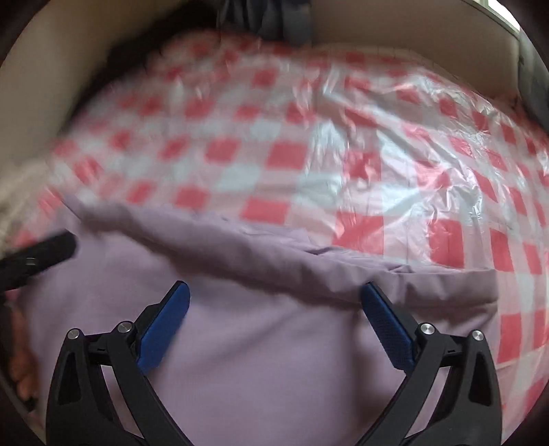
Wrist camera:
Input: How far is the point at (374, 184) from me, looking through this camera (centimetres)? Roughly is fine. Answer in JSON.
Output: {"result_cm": 24}
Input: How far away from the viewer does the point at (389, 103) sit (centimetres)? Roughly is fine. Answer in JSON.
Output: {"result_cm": 31}
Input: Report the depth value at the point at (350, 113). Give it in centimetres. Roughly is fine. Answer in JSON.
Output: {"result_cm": 31}
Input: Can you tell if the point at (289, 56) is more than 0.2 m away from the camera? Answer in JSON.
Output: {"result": true}
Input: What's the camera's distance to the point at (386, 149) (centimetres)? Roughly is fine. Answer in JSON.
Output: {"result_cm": 27}
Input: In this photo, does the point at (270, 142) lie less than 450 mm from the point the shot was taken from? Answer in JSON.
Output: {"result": true}
